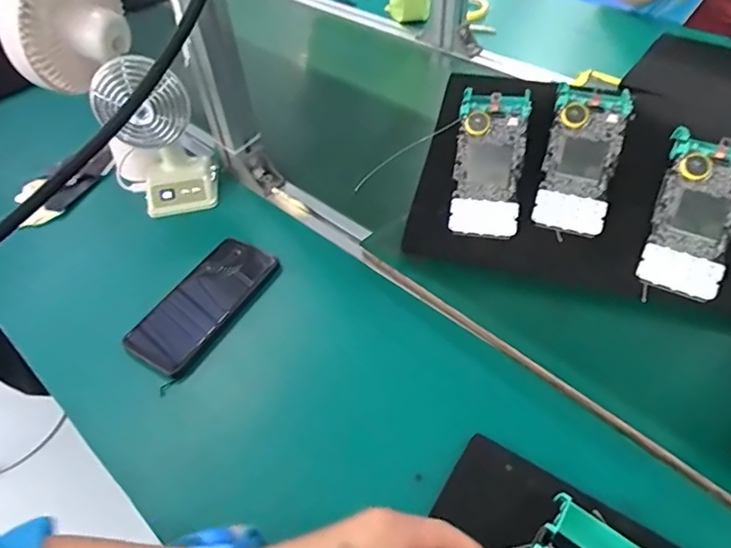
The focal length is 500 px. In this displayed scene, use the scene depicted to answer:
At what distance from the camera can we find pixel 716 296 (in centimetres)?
44.4

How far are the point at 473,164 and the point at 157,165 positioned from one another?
0.387 metres

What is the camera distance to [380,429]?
26.59 inches

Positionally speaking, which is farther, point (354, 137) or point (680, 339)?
point (354, 137)

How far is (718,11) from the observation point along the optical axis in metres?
0.818

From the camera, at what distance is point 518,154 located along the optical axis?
51.0 centimetres

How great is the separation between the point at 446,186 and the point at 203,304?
422mm

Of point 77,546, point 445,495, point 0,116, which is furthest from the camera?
point 0,116

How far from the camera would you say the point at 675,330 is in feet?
1.460

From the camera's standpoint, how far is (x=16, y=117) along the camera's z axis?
84.6 cm

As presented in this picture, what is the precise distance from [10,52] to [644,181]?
63.0 centimetres

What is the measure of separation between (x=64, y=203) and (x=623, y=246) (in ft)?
2.159

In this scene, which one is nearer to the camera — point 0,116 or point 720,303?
point 720,303

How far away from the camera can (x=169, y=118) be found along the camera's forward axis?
1.708 feet

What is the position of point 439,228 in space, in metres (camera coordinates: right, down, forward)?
(0.076, -0.047, 0.515)

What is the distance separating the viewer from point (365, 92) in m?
0.929

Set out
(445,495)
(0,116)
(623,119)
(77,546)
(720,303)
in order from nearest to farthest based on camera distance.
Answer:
(77,546) < (445,495) < (720,303) < (623,119) < (0,116)

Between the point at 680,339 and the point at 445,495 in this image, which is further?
the point at 680,339

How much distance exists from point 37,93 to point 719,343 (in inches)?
39.06

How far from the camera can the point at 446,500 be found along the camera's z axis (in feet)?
1.230

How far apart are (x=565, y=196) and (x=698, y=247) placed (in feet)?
0.410

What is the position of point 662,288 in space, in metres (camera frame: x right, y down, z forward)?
(0.273, 0.013, 0.457)

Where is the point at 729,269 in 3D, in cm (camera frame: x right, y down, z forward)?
(32.9, -0.4, 45.0)
